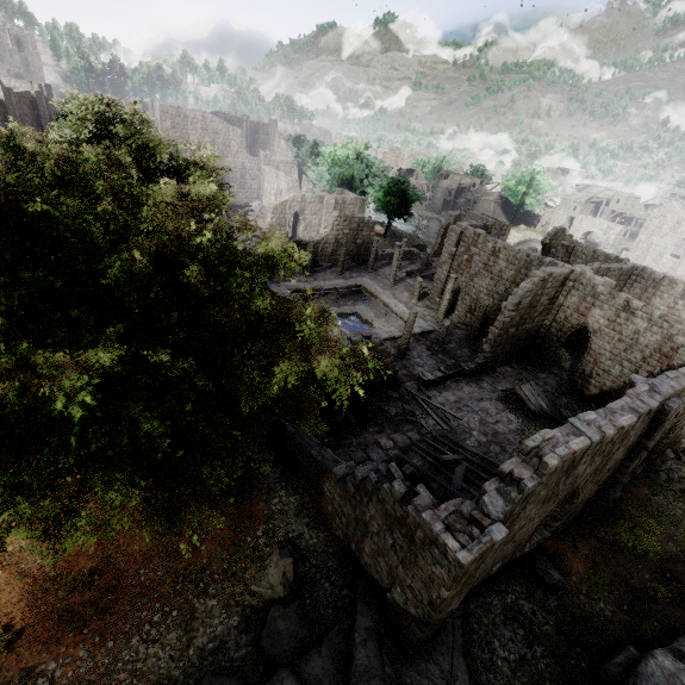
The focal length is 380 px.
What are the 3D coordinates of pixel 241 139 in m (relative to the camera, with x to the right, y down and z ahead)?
(-14.90, -30.04, 58.20)

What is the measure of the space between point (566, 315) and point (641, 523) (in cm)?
1344

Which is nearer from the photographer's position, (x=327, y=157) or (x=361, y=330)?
(x=361, y=330)

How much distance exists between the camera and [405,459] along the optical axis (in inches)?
639

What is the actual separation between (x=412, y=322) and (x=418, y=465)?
32.2 feet

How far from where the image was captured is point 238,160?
195 feet

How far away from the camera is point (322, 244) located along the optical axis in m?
36.8

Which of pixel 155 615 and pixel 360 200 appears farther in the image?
pixel 360 200

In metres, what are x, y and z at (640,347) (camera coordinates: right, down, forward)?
(17.17, 0.28, 21.30)

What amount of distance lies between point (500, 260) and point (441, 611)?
25248mm

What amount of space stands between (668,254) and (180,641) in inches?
3036

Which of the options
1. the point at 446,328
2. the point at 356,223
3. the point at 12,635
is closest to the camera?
the point at 12,635

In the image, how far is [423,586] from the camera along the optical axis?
8869 mm

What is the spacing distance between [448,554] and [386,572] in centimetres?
387

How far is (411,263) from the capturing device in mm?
42924

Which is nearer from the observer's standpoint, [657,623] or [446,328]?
[657,623]

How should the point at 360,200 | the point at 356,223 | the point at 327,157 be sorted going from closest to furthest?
the point at 356,223
the point at 360,200
the point at 327,157

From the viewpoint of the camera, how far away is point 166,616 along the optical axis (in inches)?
437

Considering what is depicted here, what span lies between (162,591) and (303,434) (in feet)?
22.4

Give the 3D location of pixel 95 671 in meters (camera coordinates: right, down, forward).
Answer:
(-6.35, 8.50, 9.85)

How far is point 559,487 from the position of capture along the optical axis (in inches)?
404

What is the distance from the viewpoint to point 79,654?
400 inches

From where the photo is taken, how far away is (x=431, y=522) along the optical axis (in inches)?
327
